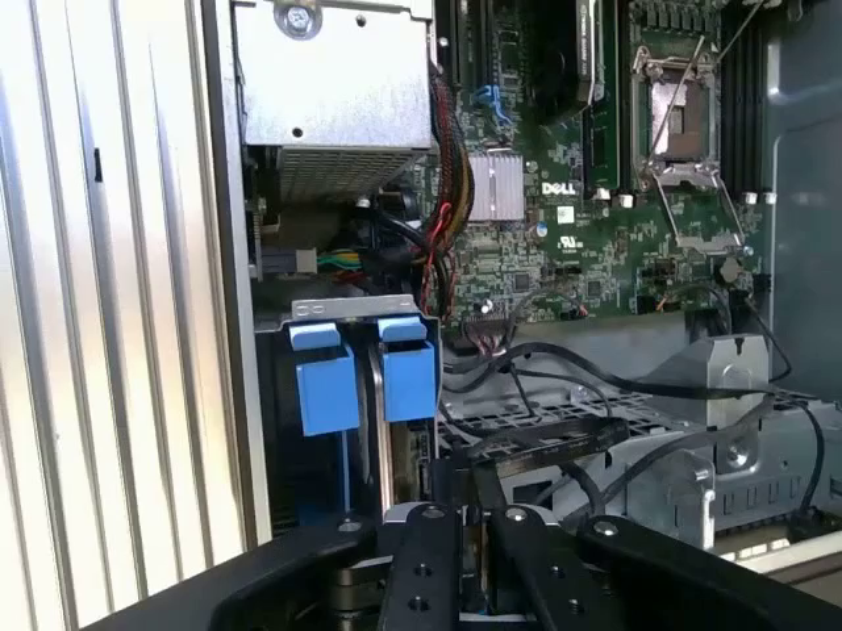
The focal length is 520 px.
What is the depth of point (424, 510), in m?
0.112
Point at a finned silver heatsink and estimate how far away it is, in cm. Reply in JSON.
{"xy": [497, 171], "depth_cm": 33.5}
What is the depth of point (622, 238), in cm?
37.5
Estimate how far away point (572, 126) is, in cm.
35.4
